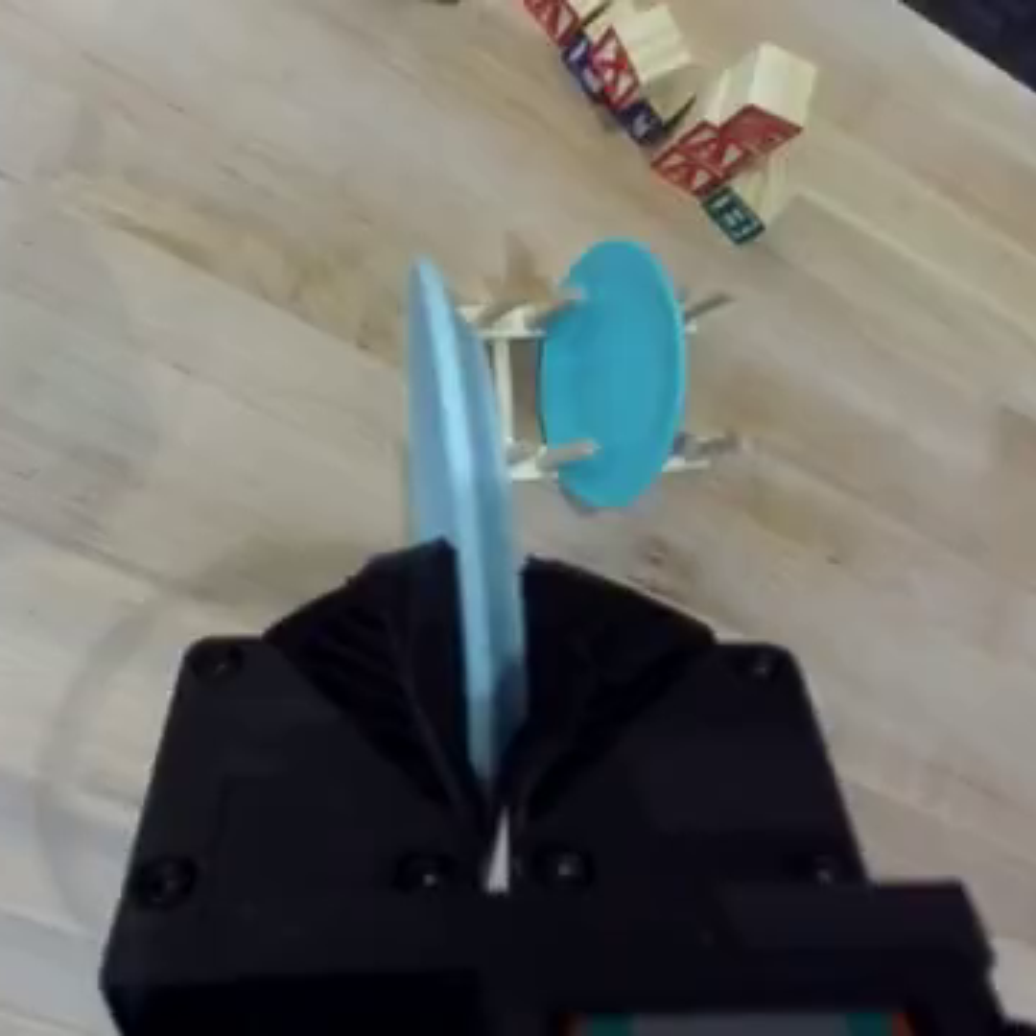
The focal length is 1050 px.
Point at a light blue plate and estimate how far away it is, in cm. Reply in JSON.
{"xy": [611, 372], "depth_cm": 44.9}
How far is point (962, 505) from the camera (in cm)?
58.1
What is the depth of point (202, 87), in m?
0.475
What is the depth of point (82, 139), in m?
0.460
